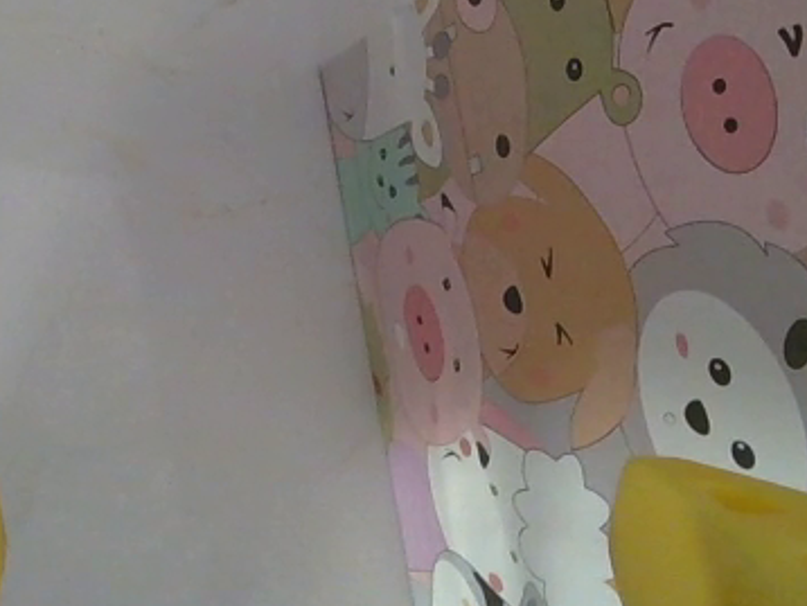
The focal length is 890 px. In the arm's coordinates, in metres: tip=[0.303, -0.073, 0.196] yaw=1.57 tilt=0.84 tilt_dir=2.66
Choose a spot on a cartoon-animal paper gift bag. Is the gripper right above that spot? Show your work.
Cartoon-animal paper gift bag: at (675, 165)
Going straight down, the gripper lands at: (18, 456)
Gap right in the picture ≈ 0.103 m
Gap up in the picture ≈ 0.058 m
Picture right, in the arm's axes = (cos(yaw), sin(yaw)) = (cos(1.57), sin(1.57)) = (0.001, 1.000)
Picture up, in the arm's axes = (-sin(yaw), cos(yaw)) = (-1.000, 0.001)
Move = gap right × picture right + gap up × picture up = 0.103 × (0.001, 1.000) + 0.058 × (-1.000, 0.001) = (-0.058, 0.103) m
New position = tip + move = (0.303, -0.073) + (-0.058, 0.103) = (0.245, 0.030) m
Distance to move = √((-0.058)² + 0.103²) = 0.118 m
Lined up (within 0.02 m)? 0.118 ≥ 0.02, so no
